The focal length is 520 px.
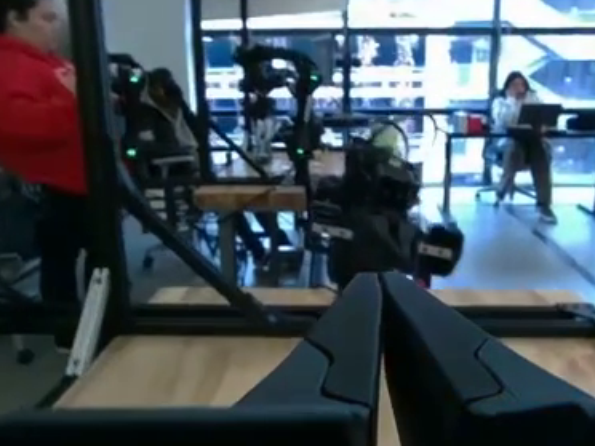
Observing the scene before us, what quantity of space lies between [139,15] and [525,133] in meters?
2.871

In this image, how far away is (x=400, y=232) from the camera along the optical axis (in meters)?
0.600

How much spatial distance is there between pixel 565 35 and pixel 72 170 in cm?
402.2

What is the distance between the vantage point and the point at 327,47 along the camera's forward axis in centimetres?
429.0

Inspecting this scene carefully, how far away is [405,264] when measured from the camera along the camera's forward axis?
593mm

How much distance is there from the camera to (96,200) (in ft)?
2.453

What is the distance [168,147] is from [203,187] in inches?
53.66

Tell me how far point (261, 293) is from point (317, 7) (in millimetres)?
3847

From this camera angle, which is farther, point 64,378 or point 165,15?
point 165,15

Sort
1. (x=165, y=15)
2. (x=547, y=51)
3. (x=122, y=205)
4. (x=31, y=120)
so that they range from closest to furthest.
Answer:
(x=122, y=205) → (x=31, y=120) → (x=165, y=15) → (x=547, y=51)

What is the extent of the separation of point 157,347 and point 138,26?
3.275 metres

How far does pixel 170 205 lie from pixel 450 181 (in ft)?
9.647

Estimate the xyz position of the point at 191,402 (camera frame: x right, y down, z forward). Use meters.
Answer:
(-0.125, 0.212, 0.631)

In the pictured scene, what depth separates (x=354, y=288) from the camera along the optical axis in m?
0.096

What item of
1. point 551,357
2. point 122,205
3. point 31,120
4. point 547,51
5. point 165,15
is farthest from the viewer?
point 547,51

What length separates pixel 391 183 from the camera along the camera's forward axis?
0.607 meters

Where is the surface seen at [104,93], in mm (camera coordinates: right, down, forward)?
(-260, -176, 722)

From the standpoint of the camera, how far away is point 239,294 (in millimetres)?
786

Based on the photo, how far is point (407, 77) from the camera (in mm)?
4340

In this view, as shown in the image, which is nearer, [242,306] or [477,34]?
[242,306]

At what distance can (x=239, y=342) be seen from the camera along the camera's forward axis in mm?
767

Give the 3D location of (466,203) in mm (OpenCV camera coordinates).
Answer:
(1455, -166, 4370)

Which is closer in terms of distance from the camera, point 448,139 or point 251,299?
point 251,299
